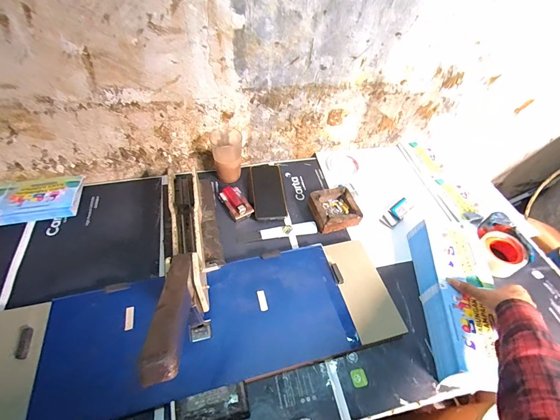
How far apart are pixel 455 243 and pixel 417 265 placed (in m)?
0.089

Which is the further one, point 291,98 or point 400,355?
point 291,98

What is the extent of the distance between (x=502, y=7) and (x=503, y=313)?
0.650 m

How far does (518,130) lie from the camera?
37.59 inches

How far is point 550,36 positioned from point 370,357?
2.936 ft

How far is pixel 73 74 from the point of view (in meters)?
0.566

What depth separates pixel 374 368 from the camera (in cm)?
49.5

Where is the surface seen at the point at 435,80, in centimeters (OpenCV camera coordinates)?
(40.2, -33.5, 73.6)

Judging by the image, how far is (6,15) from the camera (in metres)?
0.489

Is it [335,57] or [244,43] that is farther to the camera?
[335,57]

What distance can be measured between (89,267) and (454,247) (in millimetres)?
751

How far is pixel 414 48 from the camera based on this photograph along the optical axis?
659 mm

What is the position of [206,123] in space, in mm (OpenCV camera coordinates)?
(-177, -208, 688)

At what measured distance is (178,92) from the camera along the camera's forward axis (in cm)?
62.1

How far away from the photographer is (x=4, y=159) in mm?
673

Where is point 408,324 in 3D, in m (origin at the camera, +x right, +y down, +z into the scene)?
(0.245, 0.219, 0.545)

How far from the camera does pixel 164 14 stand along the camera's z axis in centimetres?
50.8

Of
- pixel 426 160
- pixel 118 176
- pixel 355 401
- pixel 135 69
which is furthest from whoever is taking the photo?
pixel 426 160

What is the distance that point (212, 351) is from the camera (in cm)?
48.2

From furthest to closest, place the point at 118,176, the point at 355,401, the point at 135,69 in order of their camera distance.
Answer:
the point at 118,176 > the point at 135,69 > the point at 355,401

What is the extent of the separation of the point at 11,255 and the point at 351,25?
0.851 metres

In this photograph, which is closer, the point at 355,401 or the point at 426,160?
the point at 355,401

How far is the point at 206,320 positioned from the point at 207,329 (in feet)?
0.048
